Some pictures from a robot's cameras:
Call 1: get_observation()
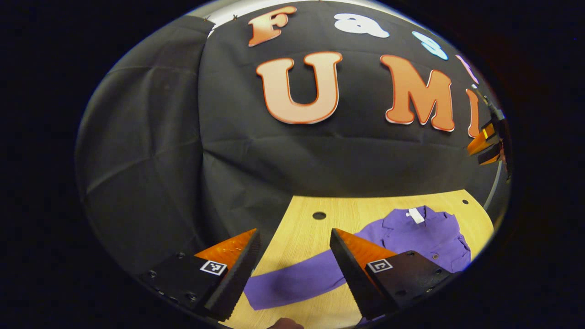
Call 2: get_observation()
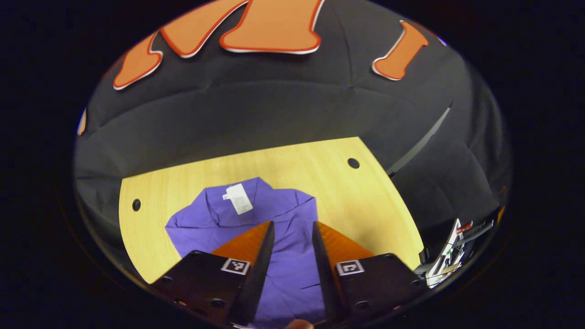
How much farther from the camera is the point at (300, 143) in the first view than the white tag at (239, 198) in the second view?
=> 19.2 centimeters
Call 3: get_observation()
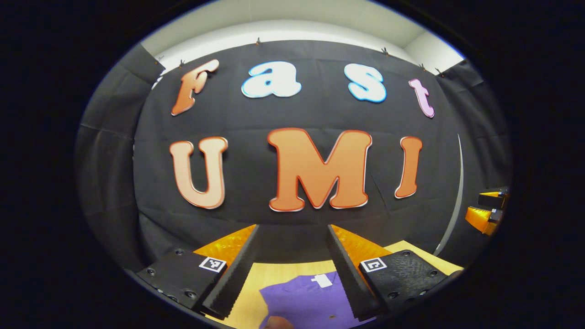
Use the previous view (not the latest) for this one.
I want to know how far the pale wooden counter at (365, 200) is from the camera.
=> 46.5 centimeters
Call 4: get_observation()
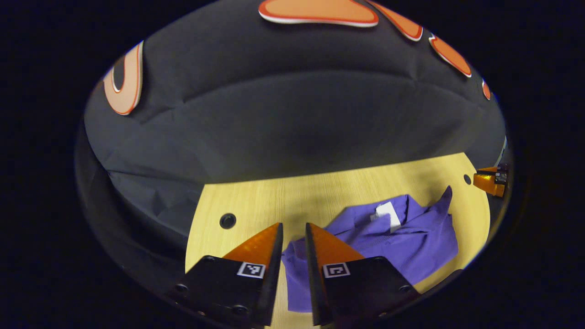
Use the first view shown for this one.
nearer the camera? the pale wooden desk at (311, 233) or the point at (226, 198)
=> the pale wooden desk at (311, 233)
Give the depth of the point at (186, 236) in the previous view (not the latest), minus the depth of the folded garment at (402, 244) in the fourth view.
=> 32.8 centimeters
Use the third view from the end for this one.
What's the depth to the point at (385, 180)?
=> 54.2 centimeters
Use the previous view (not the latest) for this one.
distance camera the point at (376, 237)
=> 58.3 centimeters
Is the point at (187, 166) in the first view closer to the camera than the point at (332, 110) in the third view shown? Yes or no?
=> no
